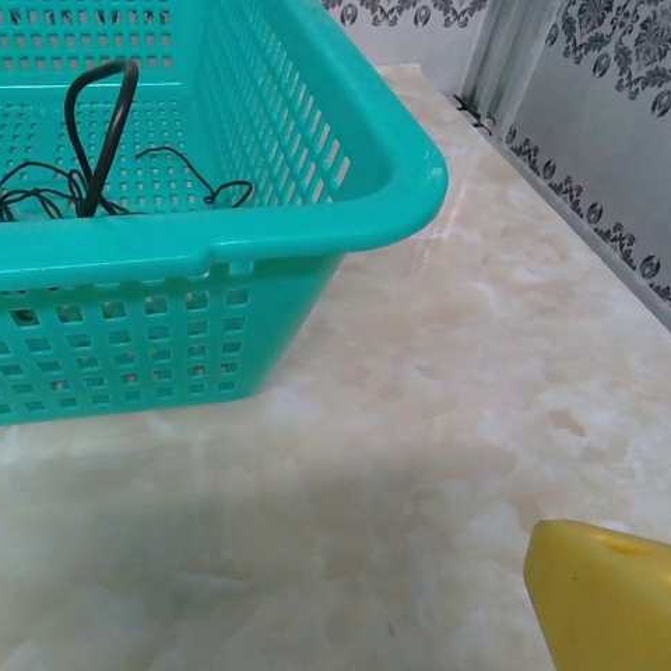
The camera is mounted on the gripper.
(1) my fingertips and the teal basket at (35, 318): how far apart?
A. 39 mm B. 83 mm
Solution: B
